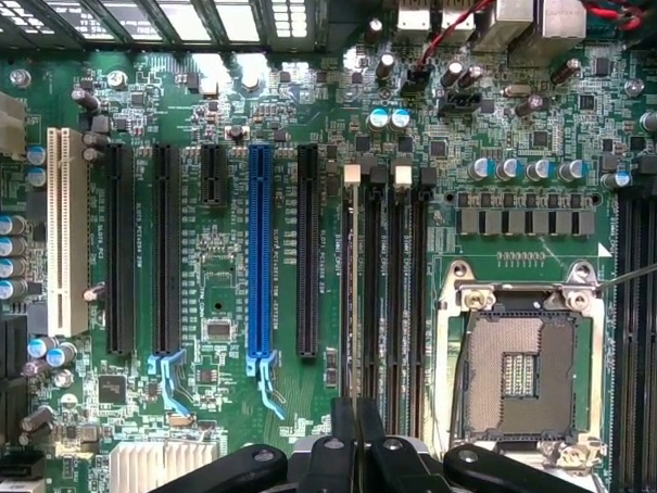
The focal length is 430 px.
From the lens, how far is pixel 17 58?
0.18 m

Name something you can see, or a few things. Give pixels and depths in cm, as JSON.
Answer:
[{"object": "CPU socket", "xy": [517, 365], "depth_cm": 19.2}, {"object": "ram", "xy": [352, 289], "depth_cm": 18.8}]

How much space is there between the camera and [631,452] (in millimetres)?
195

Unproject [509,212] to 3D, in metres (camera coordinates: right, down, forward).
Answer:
(0.079, -0.015, 0.188)

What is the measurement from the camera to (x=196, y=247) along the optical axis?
0.19 m

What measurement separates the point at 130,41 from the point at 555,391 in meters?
0.24

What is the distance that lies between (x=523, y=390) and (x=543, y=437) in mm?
23

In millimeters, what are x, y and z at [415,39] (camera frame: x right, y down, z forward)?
(37, -89, 184)

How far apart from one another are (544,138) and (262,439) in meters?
0.18

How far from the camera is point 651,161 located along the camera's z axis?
0.620 ft

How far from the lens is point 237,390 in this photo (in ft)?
0.62

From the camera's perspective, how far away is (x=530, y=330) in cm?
19.2

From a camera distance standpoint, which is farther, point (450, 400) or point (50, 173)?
point (450, 400)

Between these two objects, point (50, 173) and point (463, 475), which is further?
point (50, 173)

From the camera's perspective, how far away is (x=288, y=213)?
190 mm

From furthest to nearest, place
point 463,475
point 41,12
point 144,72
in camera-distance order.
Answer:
point 144,72, point 41,12, point 463,475

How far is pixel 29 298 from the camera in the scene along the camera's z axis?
185 millimetres

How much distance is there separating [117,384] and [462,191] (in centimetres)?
17.6
